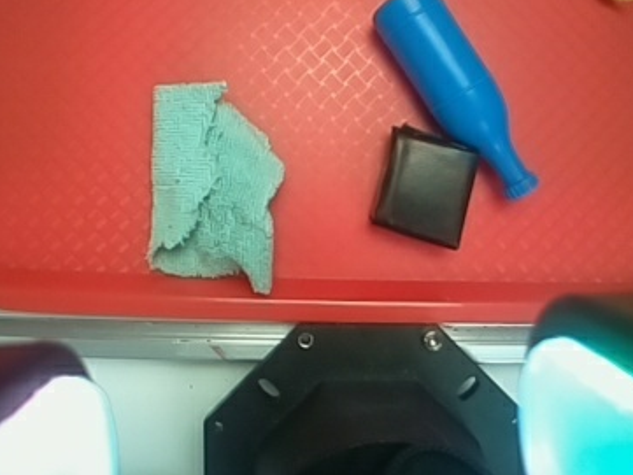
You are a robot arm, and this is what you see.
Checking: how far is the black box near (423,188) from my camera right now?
0.266 m, roughly.
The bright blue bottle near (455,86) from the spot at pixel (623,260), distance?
About 0.129 m apart.
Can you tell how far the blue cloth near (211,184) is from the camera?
The camera is 0.266 m from the blue cloth near (211,184).
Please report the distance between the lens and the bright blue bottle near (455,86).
The camera is 0.259 m from the bright blue bottle near (455,86).
